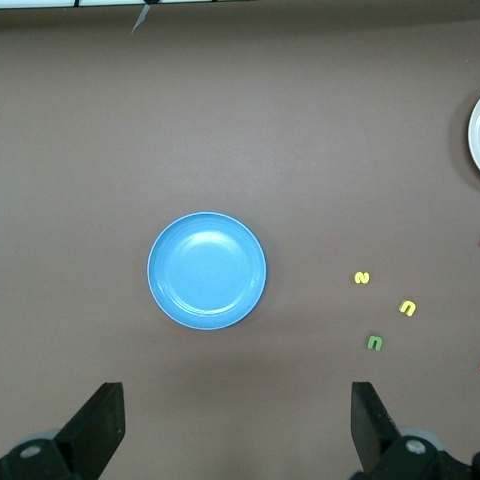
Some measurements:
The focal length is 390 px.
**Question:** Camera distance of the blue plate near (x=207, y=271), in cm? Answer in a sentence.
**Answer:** The depth of the blue plate near (x=207, y=271) is 66.6 centimeters.

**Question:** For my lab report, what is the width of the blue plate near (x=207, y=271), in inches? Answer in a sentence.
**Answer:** The real-world width of the blue plate near (x=207, y=271) is close to 7.8 inches.

